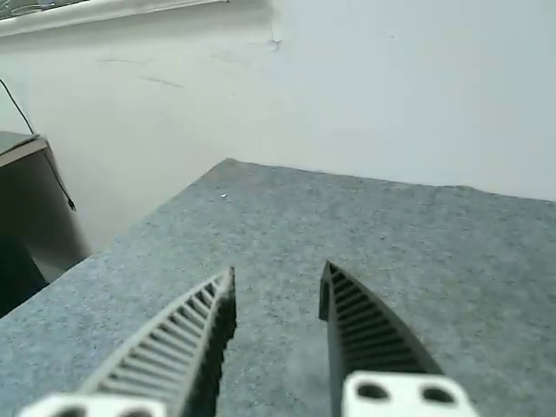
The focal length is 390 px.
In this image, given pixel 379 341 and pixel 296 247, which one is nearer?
pixel 379 341

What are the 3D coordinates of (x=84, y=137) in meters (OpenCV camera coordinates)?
(-0.415, -0.155, 0.850)

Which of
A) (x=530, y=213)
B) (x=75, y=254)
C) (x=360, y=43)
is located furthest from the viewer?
(x=75, y=254)

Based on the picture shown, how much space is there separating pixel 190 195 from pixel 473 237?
376 millimetres

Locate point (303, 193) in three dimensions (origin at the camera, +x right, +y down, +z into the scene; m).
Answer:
(0.036, -0.022, 0.523)

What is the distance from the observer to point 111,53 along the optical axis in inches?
26.21

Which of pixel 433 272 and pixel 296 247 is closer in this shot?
pixel 433 272

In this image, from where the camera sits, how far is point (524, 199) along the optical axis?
1.385 ft

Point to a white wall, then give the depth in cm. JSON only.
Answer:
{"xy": [391, 88], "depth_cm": 45.4}

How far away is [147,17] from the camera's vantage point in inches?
22.99

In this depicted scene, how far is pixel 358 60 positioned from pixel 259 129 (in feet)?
0.612

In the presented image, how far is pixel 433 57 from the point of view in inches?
16.29

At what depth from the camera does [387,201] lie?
0.469 meters

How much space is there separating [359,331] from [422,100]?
0.404m

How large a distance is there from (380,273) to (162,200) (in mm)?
558

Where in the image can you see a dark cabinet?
[26, 208]

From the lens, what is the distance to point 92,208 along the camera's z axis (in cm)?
100.1

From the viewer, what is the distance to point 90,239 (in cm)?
111.3

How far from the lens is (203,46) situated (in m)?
0.561
